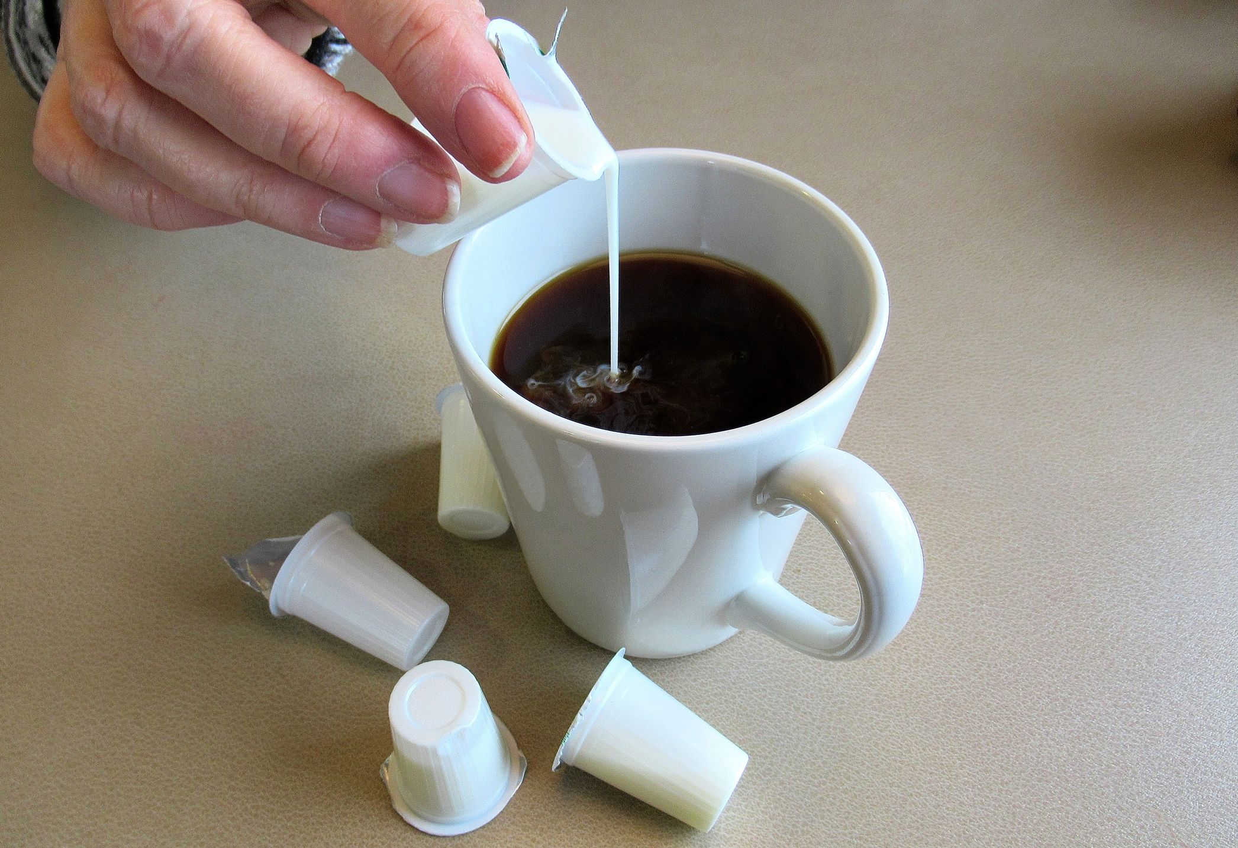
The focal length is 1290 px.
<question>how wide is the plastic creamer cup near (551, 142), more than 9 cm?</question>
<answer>no</answer>
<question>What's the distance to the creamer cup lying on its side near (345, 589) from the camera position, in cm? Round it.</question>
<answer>30 cm.</answer>
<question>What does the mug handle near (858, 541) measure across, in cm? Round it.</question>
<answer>My estimate is 3 cm.</answer>
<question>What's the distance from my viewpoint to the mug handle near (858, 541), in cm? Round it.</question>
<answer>I'd say 24 cm.</answer>
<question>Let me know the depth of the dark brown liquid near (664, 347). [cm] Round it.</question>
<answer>Estimated at 31 cm.</answer>
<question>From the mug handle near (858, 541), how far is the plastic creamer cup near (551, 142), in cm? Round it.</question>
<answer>It comes to 10 cm.</answer>
